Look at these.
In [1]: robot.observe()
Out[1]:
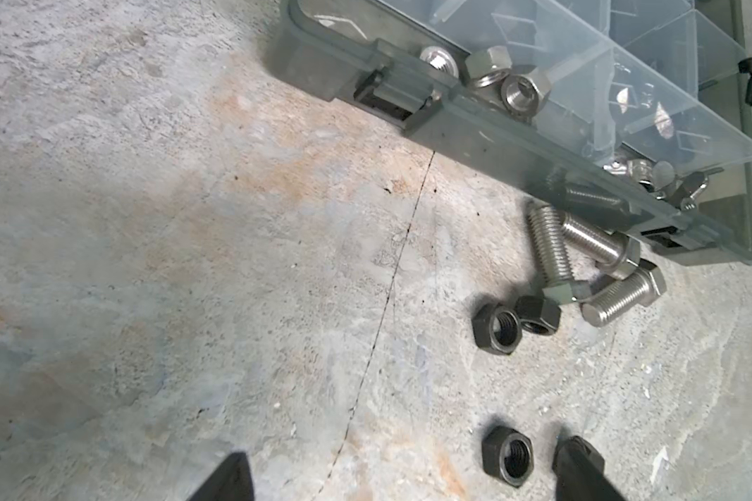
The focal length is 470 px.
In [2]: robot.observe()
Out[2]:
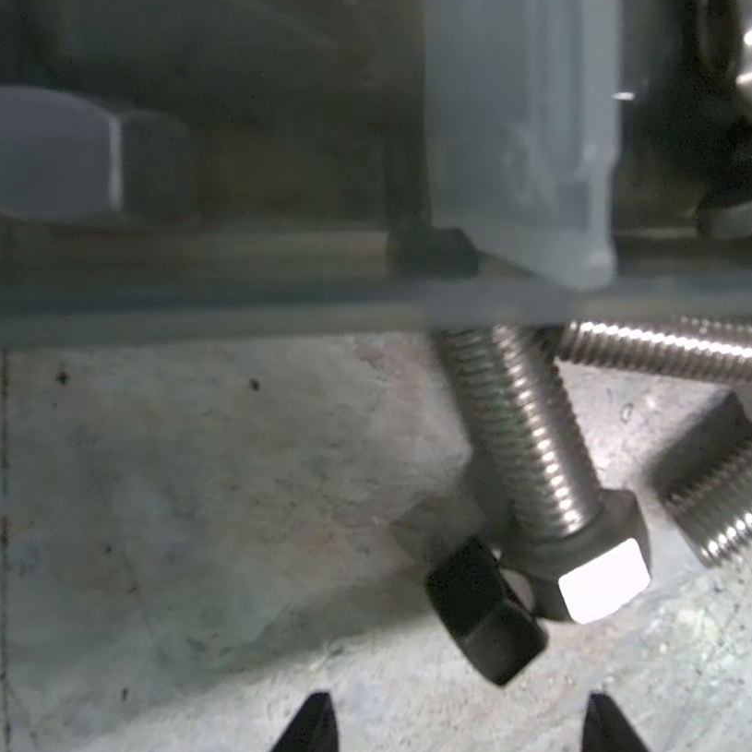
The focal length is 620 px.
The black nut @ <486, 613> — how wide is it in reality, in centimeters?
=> Approx. 1.2 cm
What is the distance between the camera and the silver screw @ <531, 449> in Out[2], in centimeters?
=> Approx. 9.7 cm
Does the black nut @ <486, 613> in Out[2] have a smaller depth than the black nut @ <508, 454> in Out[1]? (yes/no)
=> Yes
